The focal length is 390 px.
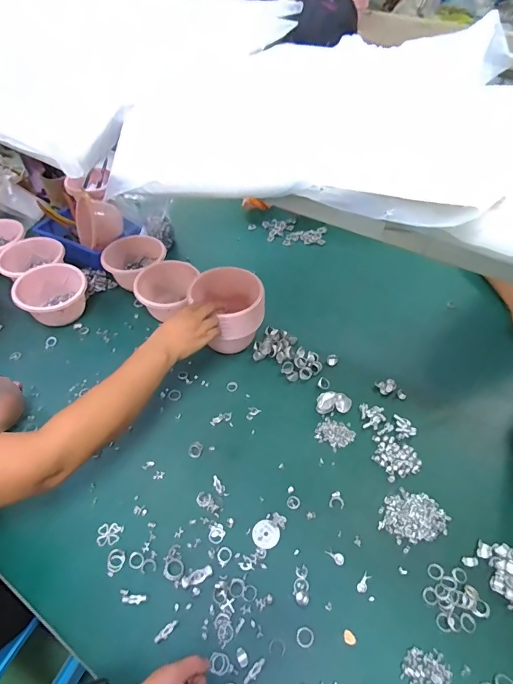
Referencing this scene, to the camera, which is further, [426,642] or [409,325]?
[409,325]

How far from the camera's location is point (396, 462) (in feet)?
2.19

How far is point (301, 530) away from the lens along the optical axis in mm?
600

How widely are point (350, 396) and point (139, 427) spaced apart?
0.41 m

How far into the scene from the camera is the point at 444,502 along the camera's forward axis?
620 millimetres

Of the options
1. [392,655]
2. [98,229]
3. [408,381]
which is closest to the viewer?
[392,655]

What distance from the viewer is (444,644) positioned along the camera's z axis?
0.50m

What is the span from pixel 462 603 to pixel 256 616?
0.29 m

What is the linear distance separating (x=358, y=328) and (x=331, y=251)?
0.23 metres

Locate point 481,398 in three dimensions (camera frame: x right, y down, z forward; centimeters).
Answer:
(52.8, 13.4, 89.9)

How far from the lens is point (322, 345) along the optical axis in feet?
3.62

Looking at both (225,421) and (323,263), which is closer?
(225,421)

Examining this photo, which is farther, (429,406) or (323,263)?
(323,263)

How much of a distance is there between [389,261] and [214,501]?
779 millimetres

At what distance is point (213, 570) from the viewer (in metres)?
0.56

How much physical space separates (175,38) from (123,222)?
463mm

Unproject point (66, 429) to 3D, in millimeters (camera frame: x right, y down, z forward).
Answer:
(-250, 115, 517)

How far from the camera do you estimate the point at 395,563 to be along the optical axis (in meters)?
0.57

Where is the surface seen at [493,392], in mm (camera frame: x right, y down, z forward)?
(550, 119, 892)

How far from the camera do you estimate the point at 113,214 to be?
1019 millimetres

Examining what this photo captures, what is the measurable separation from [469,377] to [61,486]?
0.90m

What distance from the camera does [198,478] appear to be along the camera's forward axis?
0.66 meters

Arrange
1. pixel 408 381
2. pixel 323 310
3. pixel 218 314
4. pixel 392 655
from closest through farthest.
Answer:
pixel 392 655 → pixel 218 314 → pixel 408 381 → pixel 323 310
